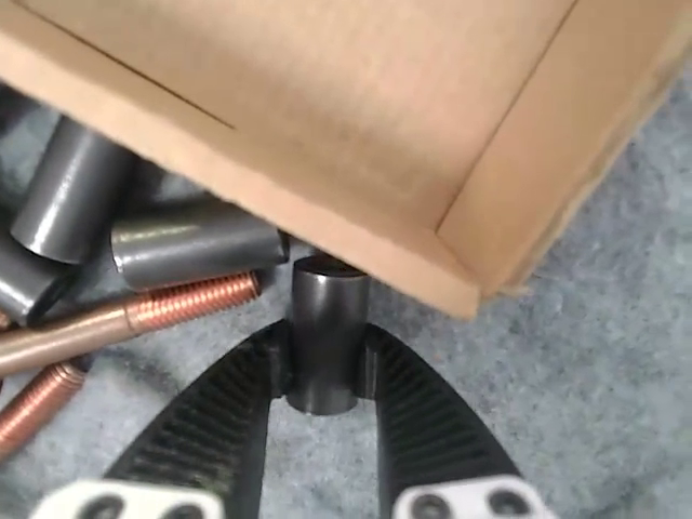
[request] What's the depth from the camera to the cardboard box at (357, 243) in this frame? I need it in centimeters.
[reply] 7.6 centimeters
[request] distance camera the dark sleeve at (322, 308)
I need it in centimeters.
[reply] 10.6 centimeters
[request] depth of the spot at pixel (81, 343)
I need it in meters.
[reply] 0.108 meters
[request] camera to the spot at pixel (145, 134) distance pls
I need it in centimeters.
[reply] 7.0 centimeters
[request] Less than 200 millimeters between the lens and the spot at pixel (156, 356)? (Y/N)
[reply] Y
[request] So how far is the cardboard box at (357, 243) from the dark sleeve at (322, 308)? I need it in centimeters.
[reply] 3.4 centimeters
